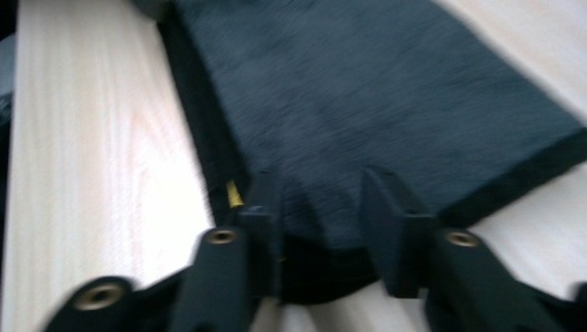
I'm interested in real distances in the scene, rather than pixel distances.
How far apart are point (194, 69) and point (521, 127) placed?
0.522ft

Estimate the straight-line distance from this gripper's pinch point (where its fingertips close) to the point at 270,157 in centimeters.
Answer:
2.4

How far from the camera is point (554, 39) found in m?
0.17

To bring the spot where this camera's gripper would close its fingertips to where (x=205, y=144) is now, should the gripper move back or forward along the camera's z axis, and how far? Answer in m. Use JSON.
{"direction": "forward", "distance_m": 0.027}

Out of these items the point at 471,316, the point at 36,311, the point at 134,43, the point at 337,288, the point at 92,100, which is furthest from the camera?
the point at 134,43

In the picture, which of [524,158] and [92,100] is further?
[92,100]

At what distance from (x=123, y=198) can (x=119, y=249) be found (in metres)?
0.03

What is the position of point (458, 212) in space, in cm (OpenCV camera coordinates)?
(5.6, 1.5, 10.0)

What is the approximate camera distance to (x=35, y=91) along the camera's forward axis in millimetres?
185

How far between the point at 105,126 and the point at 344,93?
131 mm

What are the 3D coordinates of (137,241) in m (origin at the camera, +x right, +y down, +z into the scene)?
(-0.068, 0.033, 0.132)

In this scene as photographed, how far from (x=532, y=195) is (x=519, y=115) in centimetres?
3.4

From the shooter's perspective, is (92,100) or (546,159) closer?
(546,159)

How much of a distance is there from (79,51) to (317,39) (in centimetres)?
15.9

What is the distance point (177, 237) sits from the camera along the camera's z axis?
0.431 ft

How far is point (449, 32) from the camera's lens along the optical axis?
0.16 meters

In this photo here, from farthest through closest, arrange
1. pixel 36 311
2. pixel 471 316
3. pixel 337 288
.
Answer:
pixel 36 311
pixel 337 288
pixel 471 316

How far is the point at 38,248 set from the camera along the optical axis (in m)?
0.14

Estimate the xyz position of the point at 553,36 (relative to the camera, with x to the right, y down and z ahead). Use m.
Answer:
(0.147, -0.073, 0.168)

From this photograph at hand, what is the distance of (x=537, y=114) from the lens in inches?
4.91

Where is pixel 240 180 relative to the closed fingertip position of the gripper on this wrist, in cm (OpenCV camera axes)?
(-2.9, -0.3, 0.4)

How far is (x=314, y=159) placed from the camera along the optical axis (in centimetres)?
11.9

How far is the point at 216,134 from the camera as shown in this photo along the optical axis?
137 mm

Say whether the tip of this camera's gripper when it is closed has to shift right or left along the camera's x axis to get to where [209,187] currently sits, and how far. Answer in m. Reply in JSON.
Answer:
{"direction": "left", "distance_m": 0.045}

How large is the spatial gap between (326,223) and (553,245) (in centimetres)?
9.2

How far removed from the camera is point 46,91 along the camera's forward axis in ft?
0.60
